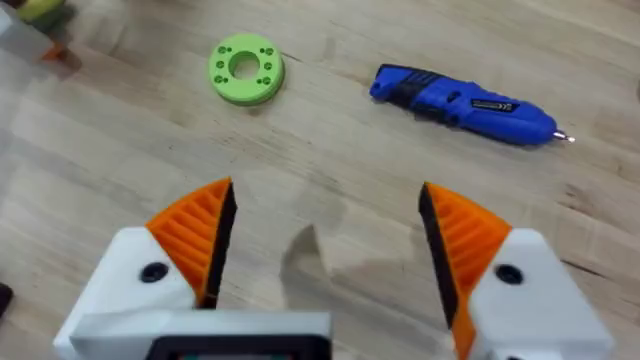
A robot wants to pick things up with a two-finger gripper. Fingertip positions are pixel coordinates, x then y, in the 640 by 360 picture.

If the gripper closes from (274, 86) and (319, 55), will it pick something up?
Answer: No

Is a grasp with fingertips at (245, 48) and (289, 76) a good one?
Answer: No

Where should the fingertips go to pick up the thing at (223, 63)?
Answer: [[246, 72], [288, 54]]

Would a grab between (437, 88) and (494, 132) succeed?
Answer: No

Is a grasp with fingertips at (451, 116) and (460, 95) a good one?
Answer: No

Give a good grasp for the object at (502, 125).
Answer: [[451, 135], [464, 79]]

